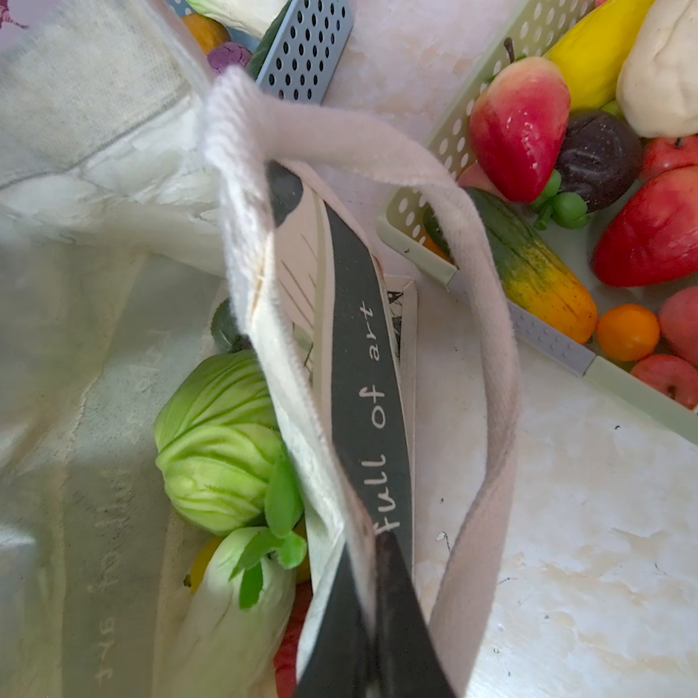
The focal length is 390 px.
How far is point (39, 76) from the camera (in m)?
0.10
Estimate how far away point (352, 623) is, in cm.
6.6
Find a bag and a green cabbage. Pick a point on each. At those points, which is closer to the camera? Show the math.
Bag: pixel (175, 153), depth ≈ 12.7 cm
Green cabbage: pixel (218, 440), depth ≈ 20.1 cm
Depths: 12.7 < 20.1
Answer: bag
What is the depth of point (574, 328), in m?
0.24
